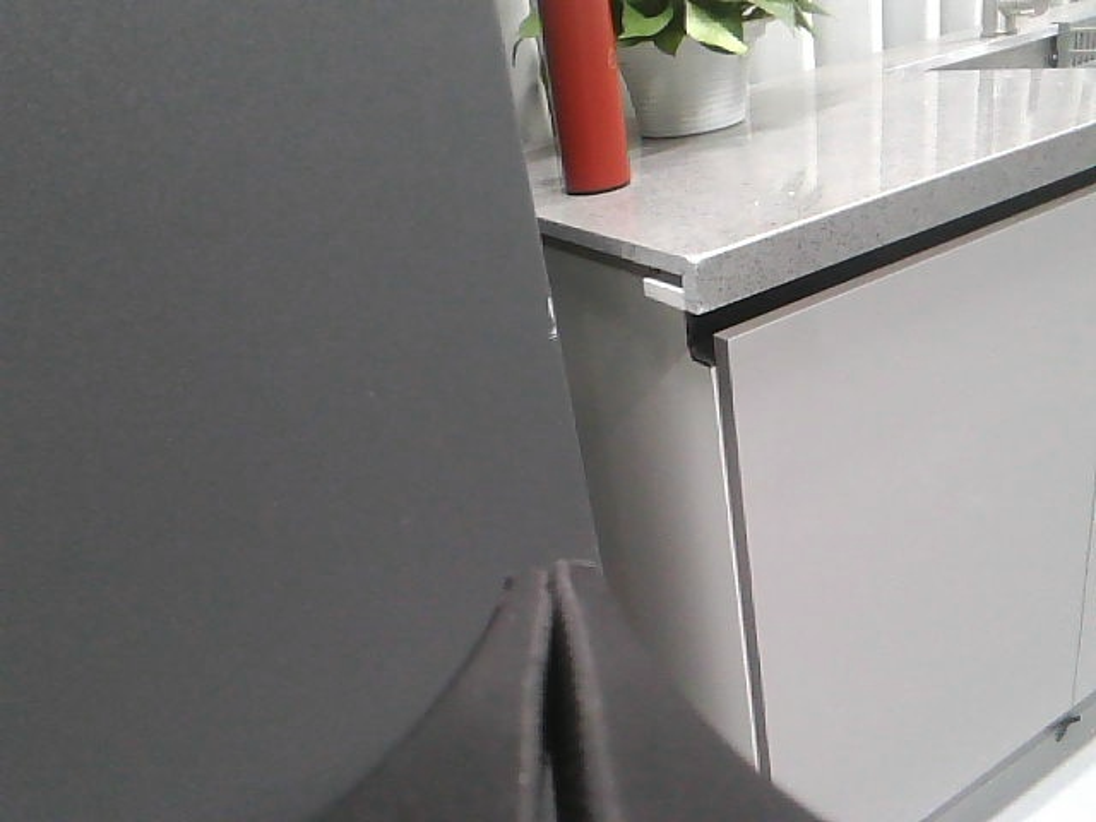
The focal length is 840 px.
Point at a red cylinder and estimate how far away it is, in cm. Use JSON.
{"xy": [579, 38], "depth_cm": 79.6}
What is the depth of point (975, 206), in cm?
72.6
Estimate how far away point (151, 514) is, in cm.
39.5
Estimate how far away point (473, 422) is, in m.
0.48
